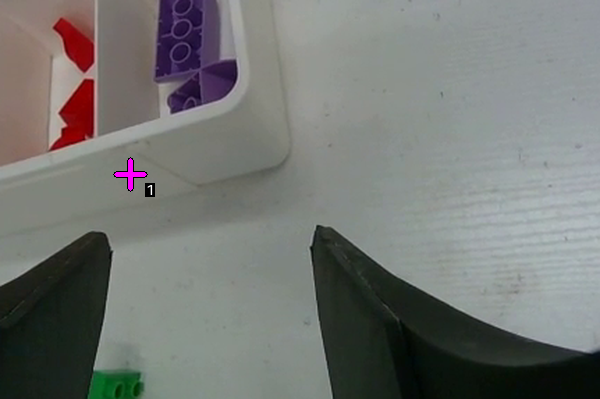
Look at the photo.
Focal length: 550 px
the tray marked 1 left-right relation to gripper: Left
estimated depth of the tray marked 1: 270 millimeters
